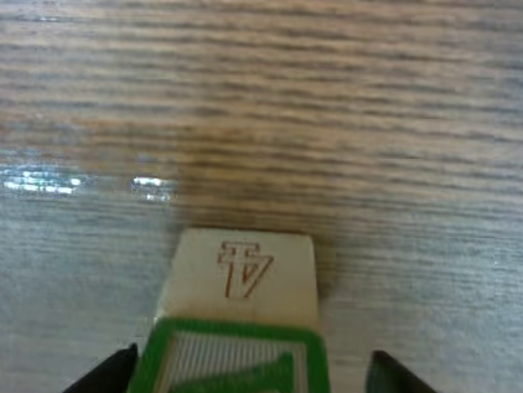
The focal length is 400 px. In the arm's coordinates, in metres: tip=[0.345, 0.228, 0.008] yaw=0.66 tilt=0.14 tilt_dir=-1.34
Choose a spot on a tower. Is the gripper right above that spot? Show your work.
Tower: pixel (241, 279)
Going straight down, the gripper lands at: (256, 310)
Gap right in the image ≈ -0.003 m
Gap up in the image ≈ 0.026 m
Image right, in the arm's axes = (cos(yaw), sin(yaw)) = (cos(0.66), sin(0.66)) = (0.790, 0.613)
Image up, in the arm's axes = (-sin(yaw), cos(yaw)) = (-0.613, 0.790)
Move = gap right * image right + gap up * image up = -0.003 * (0.790, 0.613) + 0.026 * (-0.613, 0.790) = (-0.018, 0.019) m
Goal = tip + move = (0.345, 0.228) + (-0.018, 0.019) = (0.327, 0.247) m
Distance to move = sqrt((-0.018)^2 + 0.019^2) = 0.026 m
Lined up (within 0.02 m)? 0.026 >= 0.02, so no
